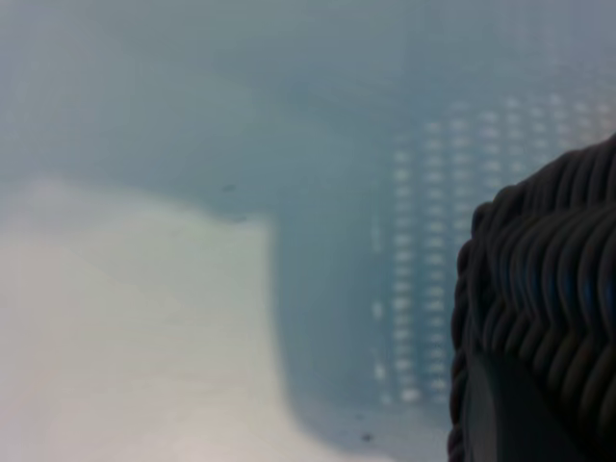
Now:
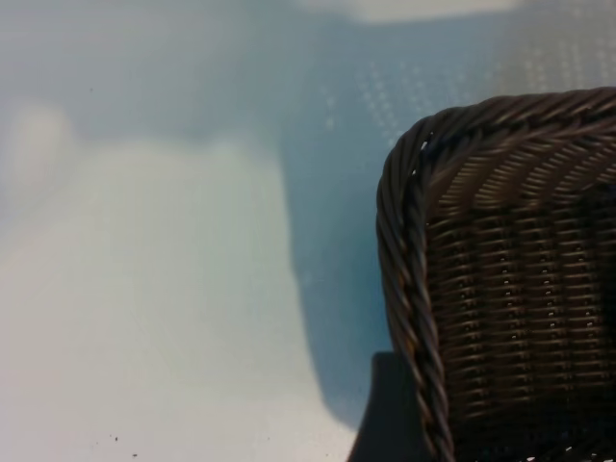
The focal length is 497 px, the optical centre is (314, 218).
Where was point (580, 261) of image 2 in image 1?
out of view
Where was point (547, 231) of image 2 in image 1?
out of view
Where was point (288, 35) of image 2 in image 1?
out of view
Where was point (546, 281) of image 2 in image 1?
out of view
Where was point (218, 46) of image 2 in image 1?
out of view
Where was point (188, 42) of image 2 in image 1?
out of view
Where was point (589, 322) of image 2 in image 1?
out of view
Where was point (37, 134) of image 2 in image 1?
out of view
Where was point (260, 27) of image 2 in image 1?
out of view
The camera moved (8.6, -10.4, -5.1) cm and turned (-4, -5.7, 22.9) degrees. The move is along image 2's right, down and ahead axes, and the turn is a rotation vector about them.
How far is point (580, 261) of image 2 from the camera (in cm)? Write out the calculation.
Same point in image 1: out of view, so can't triangulate
Estimated depth: about 31.7 cm
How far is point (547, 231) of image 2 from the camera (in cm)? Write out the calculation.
Same point in image 1: out of view, so can't triangulate
Estimated depth: about 31.7 cm
